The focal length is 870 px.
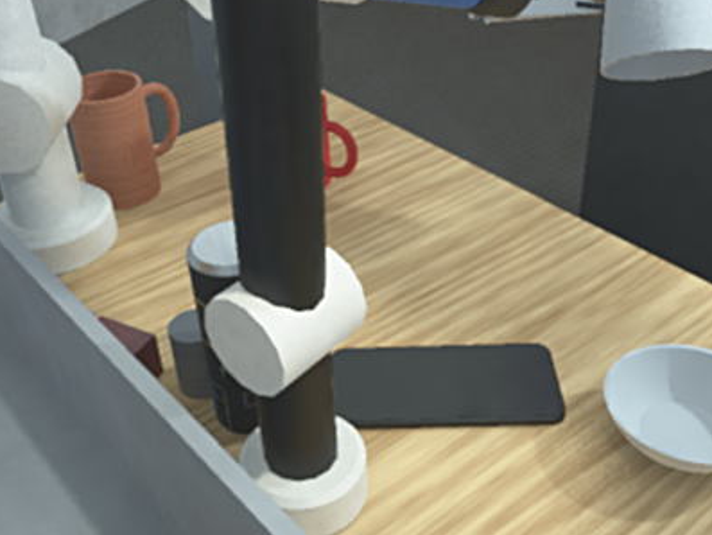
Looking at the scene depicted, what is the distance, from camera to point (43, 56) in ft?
2.11

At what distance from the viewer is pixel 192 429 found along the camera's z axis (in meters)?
0.40

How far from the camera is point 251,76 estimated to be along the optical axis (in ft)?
1.10

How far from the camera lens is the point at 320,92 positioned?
35.8cm

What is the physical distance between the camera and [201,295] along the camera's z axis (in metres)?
0.49

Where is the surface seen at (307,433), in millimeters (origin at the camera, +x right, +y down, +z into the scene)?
(-25, 87, 459)

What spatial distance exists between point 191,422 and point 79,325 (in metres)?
0.10

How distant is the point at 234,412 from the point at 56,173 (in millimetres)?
270

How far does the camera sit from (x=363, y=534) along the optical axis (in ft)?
1.61

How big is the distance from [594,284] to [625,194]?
1.40m

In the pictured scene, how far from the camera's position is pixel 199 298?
49.5cm

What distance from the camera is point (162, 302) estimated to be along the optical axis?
671mm

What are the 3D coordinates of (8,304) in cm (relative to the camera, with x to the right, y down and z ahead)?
(-24.0, 2.5, 59.6)

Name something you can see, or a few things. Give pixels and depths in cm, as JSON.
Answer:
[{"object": "bowl", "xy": [693, 408], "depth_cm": 55.4}, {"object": "phone", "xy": [447, 386], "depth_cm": 57.2}, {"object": "mug", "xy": [121, 137], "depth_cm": 74.6}]
